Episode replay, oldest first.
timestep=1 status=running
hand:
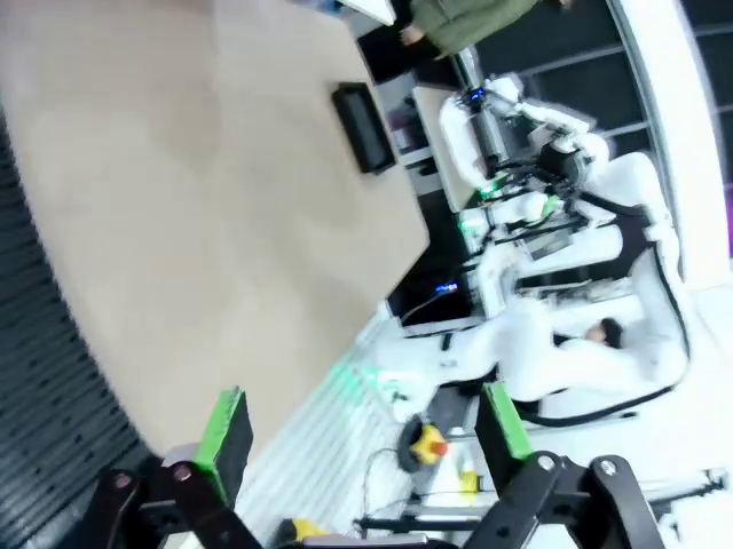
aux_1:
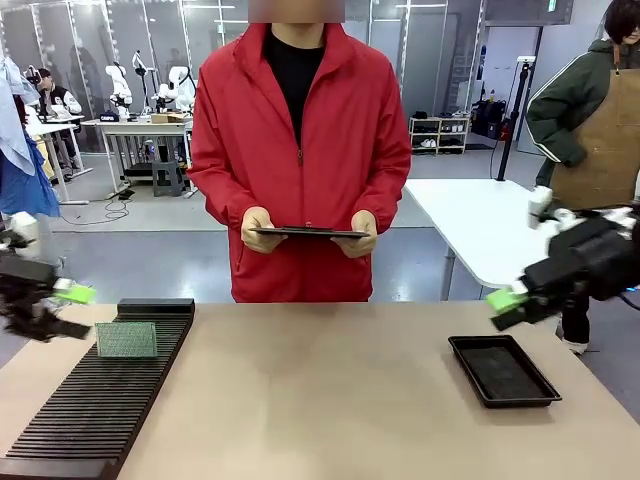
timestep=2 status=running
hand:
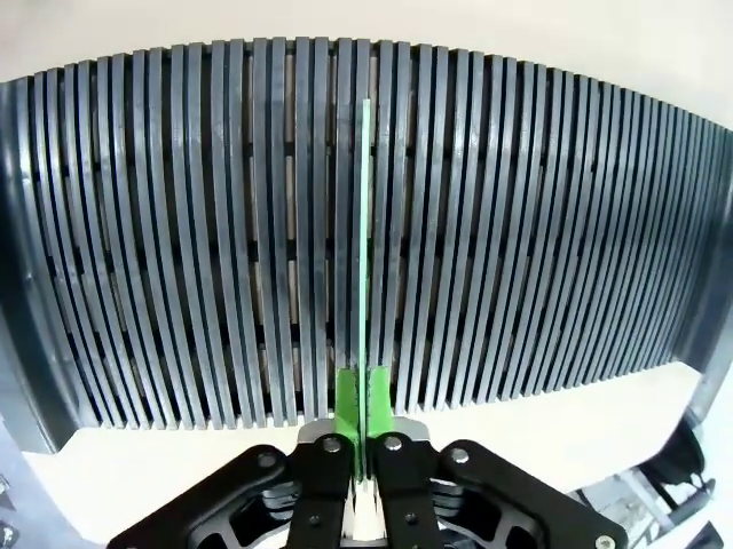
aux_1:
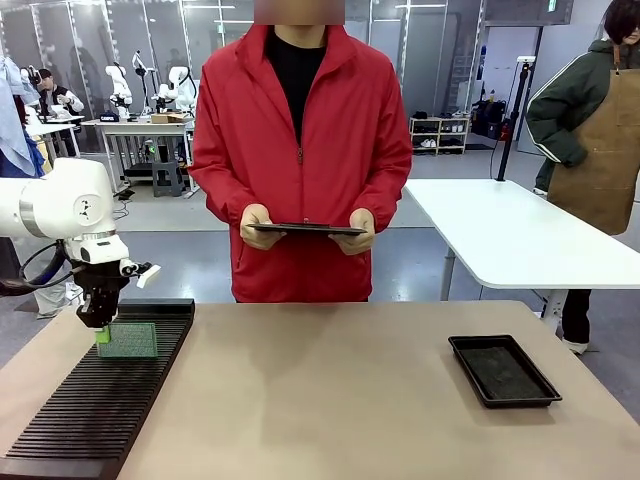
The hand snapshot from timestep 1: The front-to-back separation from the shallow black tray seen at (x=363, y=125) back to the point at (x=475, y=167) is 173.0 cm.
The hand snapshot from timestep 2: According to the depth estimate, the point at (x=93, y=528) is 24.2 cm from the camera.
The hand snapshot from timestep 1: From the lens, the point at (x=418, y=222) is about 98.4 cm away.
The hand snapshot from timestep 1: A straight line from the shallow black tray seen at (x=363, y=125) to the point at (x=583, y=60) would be 433.2 cm long.
